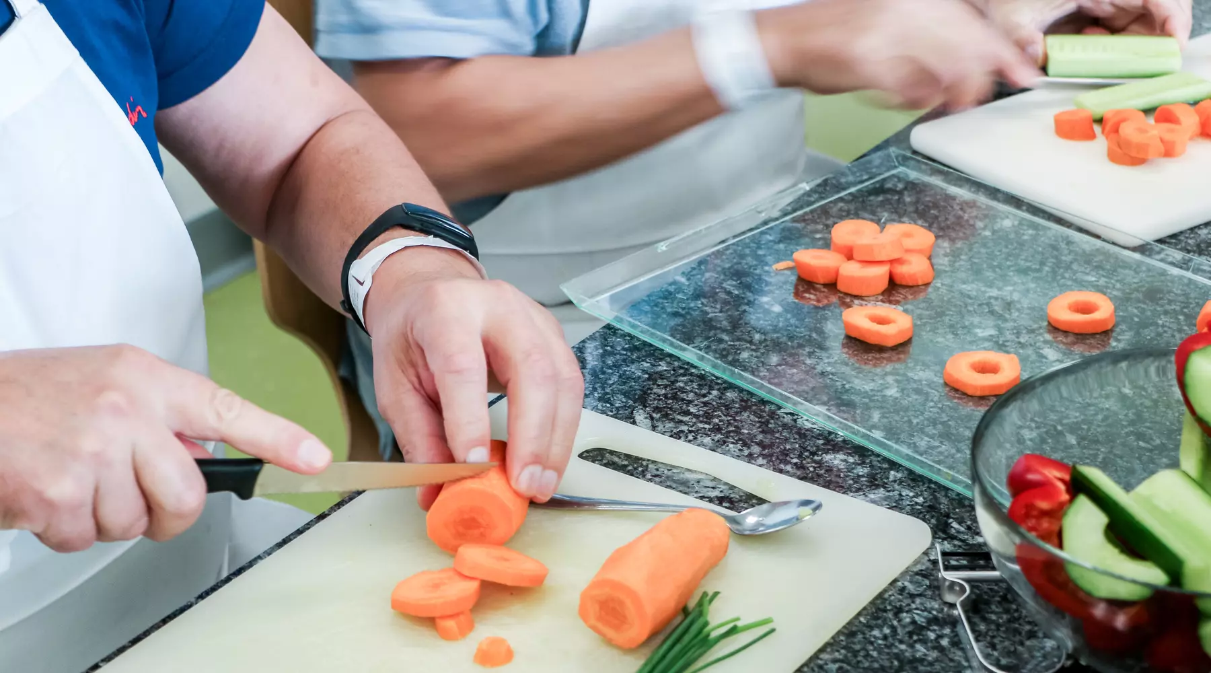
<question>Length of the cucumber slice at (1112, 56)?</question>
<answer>4 inches.</answer>
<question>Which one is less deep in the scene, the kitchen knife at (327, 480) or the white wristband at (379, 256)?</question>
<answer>The kitchen knife.</answer>
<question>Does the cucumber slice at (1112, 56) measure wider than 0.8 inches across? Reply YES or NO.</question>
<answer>YES.</answer>
